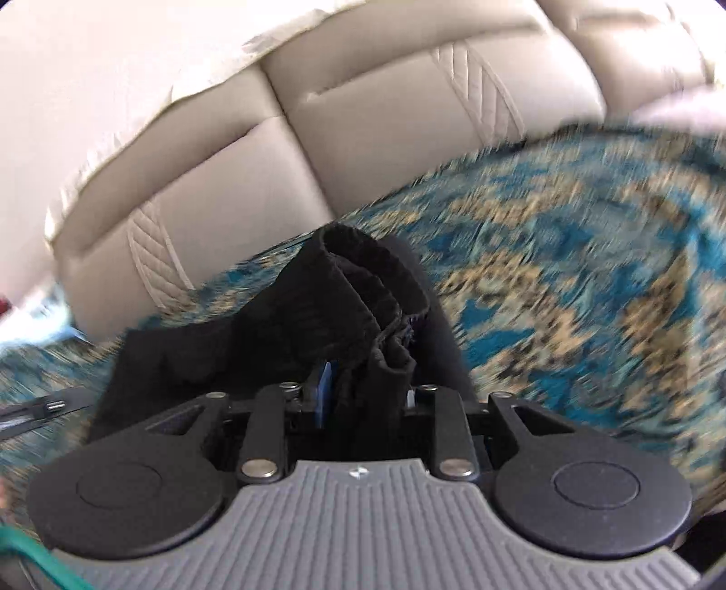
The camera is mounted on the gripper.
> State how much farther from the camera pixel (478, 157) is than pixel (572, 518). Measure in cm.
About 46.9 centimeters
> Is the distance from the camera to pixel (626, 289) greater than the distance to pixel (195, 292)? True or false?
False
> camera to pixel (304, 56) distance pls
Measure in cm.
About 53.7 centimeters
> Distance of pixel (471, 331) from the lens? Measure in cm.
About 18.1 centimeters
